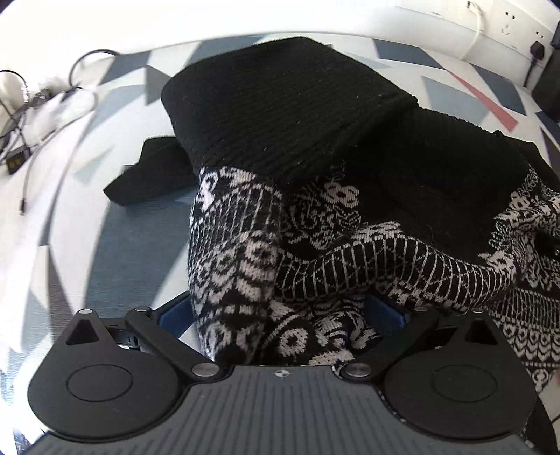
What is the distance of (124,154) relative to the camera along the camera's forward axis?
222 millimetres

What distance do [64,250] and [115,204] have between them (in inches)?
2.88

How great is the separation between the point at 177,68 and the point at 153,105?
0.264 ft

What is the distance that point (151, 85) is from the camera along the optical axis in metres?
0.27

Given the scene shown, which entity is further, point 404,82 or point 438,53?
point 438,53

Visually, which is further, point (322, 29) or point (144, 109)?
point (322, 29)

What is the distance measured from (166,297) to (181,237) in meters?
0.04

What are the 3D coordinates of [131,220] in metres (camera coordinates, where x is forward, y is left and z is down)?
(0.190, 0.125, -0.010)

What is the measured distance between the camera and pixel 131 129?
0.24m

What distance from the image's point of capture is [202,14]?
11.16 inches

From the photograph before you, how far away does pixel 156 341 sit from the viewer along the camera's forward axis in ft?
0.23

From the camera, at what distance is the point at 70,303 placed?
0.16m

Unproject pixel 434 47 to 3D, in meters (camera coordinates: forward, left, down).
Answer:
(0.288, -0.243, -0.298)

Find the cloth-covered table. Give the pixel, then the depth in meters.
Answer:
(139,245), 0.181 meters

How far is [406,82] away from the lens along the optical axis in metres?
0.25

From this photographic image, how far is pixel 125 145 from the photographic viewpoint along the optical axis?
229 millimetres

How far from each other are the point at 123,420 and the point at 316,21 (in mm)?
443
